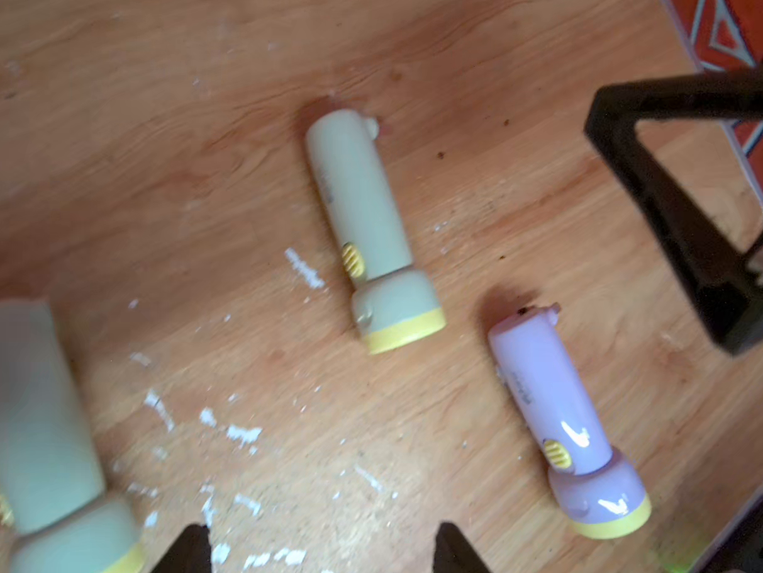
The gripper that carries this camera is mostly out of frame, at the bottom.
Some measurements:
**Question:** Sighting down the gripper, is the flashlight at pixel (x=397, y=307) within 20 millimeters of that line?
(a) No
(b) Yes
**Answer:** (a)

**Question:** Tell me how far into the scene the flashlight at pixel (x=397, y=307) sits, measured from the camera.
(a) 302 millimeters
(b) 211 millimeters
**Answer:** (b)

